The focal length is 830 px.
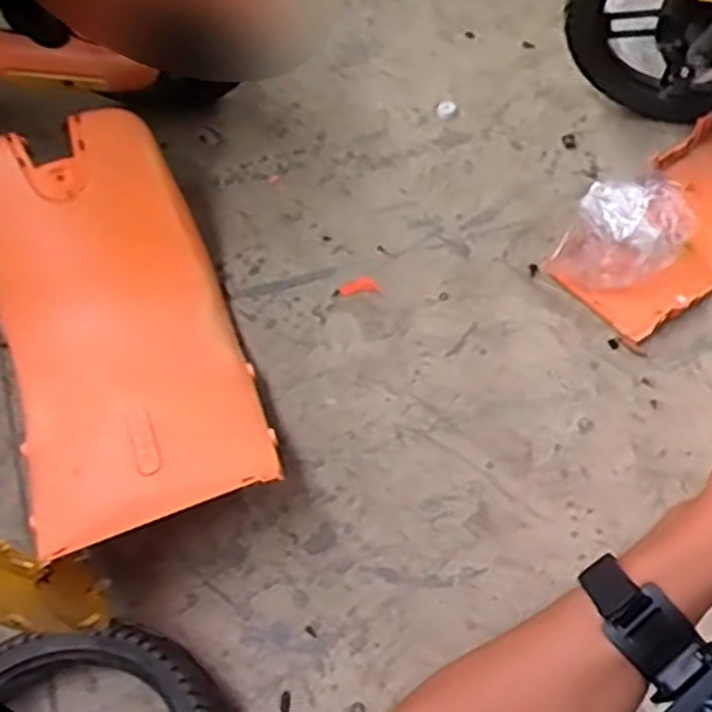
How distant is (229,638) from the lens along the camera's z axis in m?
0.913

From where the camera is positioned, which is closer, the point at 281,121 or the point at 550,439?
the point at 550,439

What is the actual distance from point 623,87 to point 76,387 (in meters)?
0.861

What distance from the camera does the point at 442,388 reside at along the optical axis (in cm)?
105.4

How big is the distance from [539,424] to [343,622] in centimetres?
33.8

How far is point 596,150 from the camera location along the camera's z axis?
1227mm

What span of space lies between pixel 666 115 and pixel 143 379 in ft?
2.758

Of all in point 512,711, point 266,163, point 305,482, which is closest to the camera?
point 512,711

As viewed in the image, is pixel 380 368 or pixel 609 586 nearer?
pixel 609 586

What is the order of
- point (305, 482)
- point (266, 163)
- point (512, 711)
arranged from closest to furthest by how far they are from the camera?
point (512, 711) < point (305, 482) < point (266, 163)

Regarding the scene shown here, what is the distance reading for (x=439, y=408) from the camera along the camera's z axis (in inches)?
41.07

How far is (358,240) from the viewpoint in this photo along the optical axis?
45.32 inches

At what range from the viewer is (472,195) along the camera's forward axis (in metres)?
1.204

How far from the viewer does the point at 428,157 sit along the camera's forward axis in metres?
1.231

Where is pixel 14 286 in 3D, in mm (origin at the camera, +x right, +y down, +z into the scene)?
(-456, -93, 1140)

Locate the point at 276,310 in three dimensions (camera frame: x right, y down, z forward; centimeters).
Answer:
(-10.5, -6.0, 110.7)

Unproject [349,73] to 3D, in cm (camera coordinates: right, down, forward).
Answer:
(-0.9, -42.5, 125.6)

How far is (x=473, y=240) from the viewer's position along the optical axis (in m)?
1.163

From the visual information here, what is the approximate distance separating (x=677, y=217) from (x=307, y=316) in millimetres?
511

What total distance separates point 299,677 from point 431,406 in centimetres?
35.9

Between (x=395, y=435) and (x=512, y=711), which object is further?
(x=395, y=435)

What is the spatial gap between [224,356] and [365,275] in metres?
0.225

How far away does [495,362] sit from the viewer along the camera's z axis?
106.8cm
